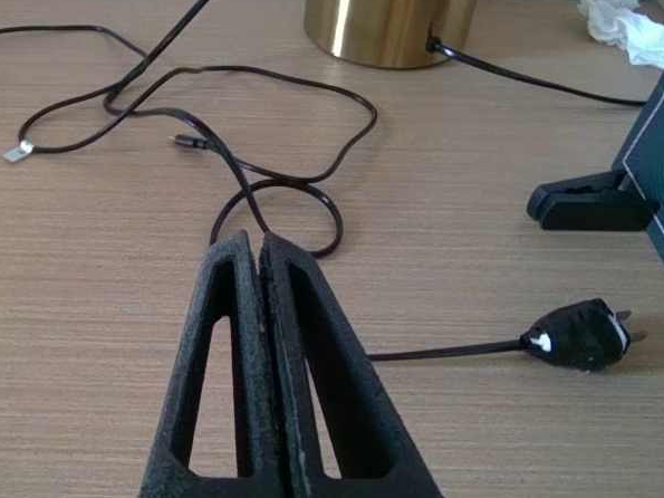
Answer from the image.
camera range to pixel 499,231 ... 42.1 cm
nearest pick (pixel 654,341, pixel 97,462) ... pixel 97,462
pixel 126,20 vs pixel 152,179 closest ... pixel 152,179
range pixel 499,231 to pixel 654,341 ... 9.2 cm
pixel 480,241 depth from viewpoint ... 41.4 cm
